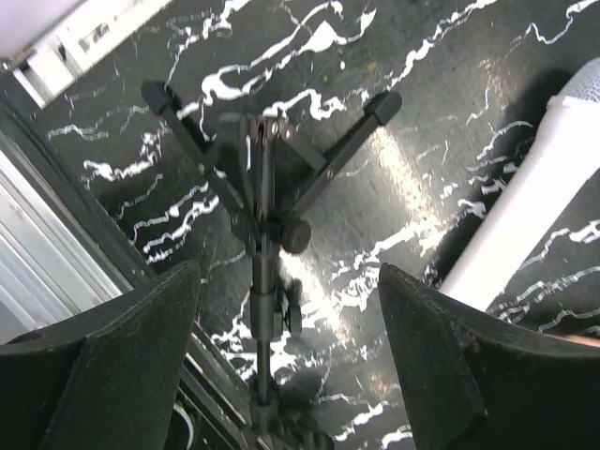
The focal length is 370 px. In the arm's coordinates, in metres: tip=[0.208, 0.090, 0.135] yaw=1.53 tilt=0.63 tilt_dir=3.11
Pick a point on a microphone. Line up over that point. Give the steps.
Microphone: pixel (561, 161)
Where the gripper would land: (290, 227)
Offset right in the picture ~ 0.160 m
Offset up in the picture ~ 0.042 m
Picture right, in the arm's axes = (cos(yaw), sin(yaw)) = (cos(1.53), sin(1.53)) = (0.041, 0.999)
Picture up, in the arm's axes = (-sin(yaw), cos(yaw)) = (-0.999, 0.041)
Move = offset right * picture right + offset up * picture up = 0.160 * (0.041, 0.999) + 0.042 * (-0.999, 0.041) = (-0.035, 0.162) m
Goal = tip + move = (0.208, 0.090) + (-0.035, 0.162) = (0.173, 0.252) m
Length of the move = sqrt((-0.035)**2 + 0.162**2) = 0.166 m
Lined up already (within 0.02 m)? 0.166 >= 0.02, so no
